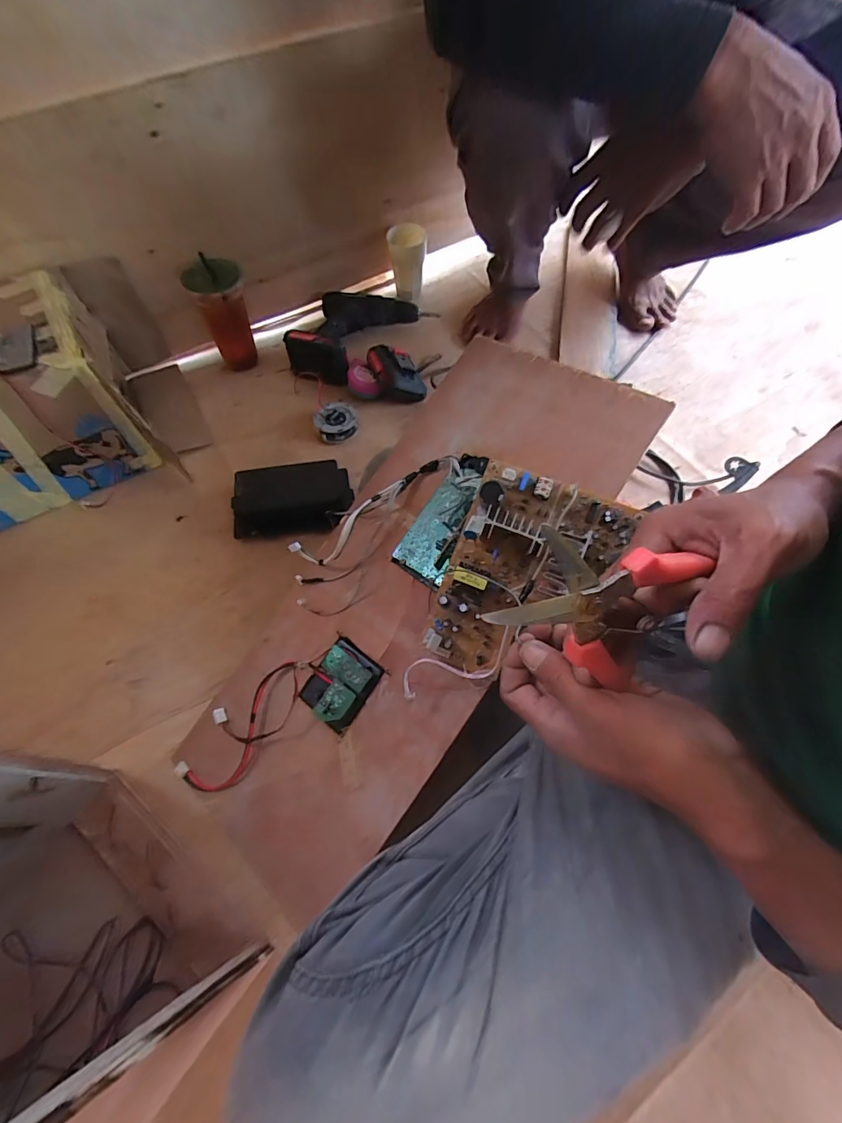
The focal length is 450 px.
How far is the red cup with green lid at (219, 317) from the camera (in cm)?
74.9
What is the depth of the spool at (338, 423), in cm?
73.4
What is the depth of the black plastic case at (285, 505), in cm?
65.0
